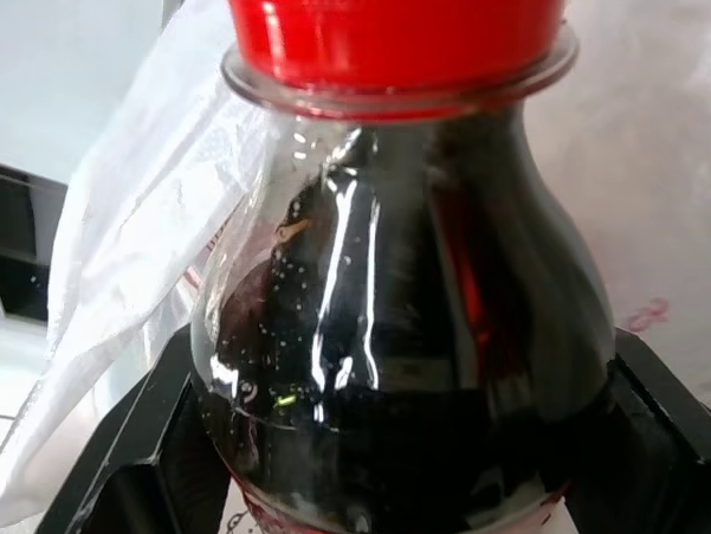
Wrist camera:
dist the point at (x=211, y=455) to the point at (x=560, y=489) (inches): 2.1
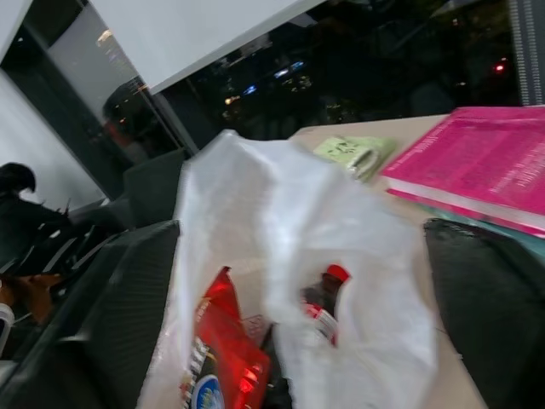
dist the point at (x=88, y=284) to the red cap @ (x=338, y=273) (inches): 10.4
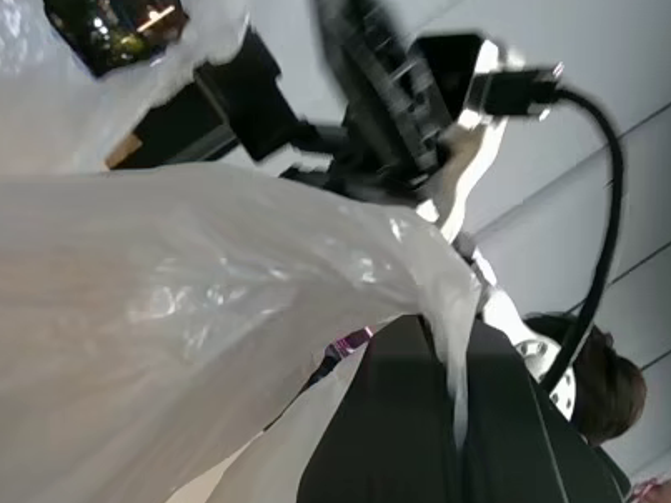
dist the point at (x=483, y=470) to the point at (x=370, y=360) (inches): 0.8
